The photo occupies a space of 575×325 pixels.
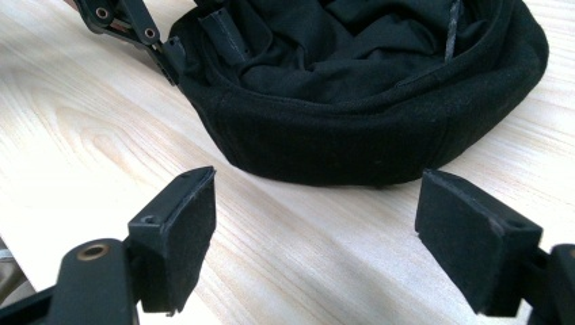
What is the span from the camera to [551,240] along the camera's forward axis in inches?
5.01

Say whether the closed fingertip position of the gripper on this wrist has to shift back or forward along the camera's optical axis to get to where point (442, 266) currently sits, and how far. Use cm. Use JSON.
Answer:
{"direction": "back", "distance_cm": 2.7}

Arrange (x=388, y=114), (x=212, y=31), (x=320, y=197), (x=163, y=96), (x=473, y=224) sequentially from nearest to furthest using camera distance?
(x=473, y=224) → (x=388, y=114) → (x=320, y=197) → (x=212, y=31) → (x=163, y=96)

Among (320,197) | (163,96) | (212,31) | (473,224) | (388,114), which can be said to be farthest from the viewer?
(163,96)

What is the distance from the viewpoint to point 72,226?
16.2 cm

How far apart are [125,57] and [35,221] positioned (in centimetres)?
14.6

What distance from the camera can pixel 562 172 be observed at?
0.143 metres

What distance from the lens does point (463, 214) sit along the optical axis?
0.251 feet

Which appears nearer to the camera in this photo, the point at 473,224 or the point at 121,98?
the point at 473,224

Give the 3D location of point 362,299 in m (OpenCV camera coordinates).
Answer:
(0.032, 0.058, 0.124)

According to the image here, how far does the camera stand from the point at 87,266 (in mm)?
56

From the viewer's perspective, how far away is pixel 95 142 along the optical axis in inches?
7.68

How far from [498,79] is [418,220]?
0.275 ft

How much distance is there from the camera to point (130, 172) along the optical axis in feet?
0.583

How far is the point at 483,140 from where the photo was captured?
16.1cm

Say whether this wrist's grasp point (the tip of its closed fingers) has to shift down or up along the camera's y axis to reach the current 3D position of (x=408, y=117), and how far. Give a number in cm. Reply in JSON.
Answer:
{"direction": "up", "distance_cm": 2.5}

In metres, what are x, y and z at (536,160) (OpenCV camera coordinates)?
(0.127, -0.001, 0.148)

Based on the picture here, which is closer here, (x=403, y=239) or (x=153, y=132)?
(x=403, y=239)

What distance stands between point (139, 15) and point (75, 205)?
0.113 m

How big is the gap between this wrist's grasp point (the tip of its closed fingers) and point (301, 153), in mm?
28

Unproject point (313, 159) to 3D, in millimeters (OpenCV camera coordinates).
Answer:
(13, -1, 139)

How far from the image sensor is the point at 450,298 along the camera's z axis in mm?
120

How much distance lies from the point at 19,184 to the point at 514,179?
282mm

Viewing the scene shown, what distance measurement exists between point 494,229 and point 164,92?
212 millimetres

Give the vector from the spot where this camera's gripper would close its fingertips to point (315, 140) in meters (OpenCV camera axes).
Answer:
(0.004, -0.016, 0.017)

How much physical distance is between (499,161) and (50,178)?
260mm

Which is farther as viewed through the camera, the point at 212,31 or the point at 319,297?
the point at 212,31
